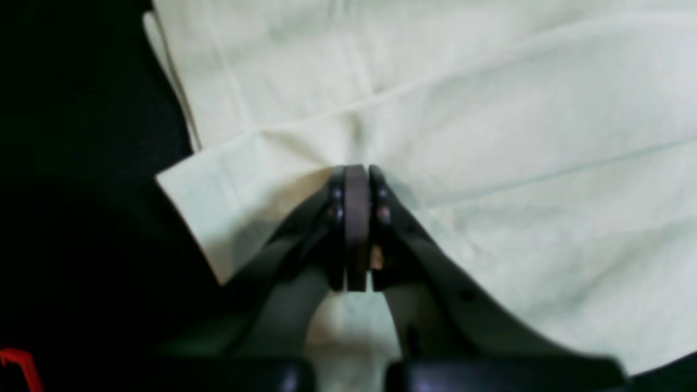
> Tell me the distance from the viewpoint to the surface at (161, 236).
Around 5 inches.
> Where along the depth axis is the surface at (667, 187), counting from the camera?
Around 4 inches.
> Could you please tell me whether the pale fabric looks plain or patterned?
Plain, with faint creases
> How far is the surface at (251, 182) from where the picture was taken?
Around 5 inches.
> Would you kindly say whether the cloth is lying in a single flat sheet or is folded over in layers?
Folded over in layers
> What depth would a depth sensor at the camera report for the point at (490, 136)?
Around 5 inches.
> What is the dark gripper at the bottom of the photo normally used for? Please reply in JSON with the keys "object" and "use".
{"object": "gripper", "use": "grasping and moving things"}
